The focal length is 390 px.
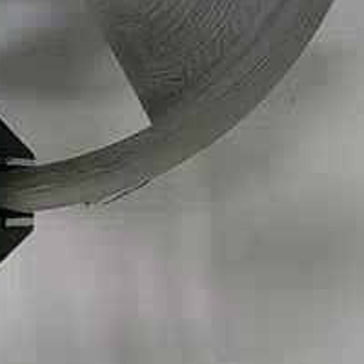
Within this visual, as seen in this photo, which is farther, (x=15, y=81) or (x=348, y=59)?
(x=348, y=59)

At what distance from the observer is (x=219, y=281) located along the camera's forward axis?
0.26m

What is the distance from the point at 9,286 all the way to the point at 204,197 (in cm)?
13.6

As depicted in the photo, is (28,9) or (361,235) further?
(361,235)

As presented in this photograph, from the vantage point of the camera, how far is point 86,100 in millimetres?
246

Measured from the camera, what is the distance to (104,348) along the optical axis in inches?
10.01

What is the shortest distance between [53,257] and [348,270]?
0.658 feet

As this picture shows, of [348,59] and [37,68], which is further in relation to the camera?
[348,59]

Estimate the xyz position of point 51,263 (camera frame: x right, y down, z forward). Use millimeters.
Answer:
(-82, 51, 249)

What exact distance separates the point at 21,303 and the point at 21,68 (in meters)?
0.15

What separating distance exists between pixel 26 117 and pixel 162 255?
12.1 cm

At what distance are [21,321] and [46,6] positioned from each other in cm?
19.6

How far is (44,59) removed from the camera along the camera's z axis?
0.24m

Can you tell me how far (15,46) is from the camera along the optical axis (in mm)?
240

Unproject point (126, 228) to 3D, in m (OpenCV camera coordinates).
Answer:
(-0.036, 0.030, 0.254)

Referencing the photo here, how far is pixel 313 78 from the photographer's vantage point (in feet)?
0.87

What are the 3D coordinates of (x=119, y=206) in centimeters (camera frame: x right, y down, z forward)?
(-4.0, 1.6, 25.4)

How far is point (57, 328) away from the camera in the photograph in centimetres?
25.1

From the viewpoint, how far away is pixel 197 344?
0.857 feet

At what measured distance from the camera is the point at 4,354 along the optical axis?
0.25 metres

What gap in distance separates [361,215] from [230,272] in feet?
0.33
